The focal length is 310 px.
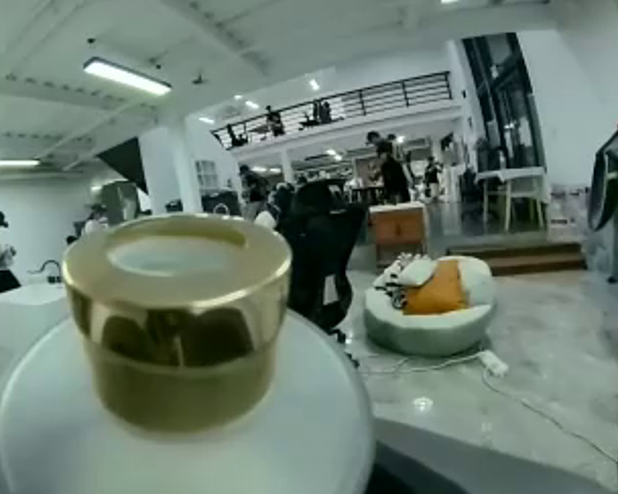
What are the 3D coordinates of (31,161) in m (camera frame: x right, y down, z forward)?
(-4.310, -1.466, 3.434)

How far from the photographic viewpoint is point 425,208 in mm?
3612

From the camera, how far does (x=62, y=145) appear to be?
3808 mm

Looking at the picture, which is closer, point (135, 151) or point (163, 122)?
point (163, 122)

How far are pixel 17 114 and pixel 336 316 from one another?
4.30m

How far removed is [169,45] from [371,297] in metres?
3.04

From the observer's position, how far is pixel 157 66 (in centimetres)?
287.5

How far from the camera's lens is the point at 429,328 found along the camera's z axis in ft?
5.99

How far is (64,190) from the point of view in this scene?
476.6 centimetres

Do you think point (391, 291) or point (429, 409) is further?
point (391, 291)

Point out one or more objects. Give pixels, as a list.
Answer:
- container (179, 482)
- gold cap (175, 310)

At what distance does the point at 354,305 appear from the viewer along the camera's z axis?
283.9 cm

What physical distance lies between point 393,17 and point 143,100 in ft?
10.97

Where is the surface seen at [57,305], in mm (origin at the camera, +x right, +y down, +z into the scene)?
(-1905, 488, 1807)

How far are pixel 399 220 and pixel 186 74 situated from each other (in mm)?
3099

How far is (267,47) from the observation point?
329.1 cm

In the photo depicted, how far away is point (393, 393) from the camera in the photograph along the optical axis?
5.149ft

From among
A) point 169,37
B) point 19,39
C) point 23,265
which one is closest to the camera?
point 19,39
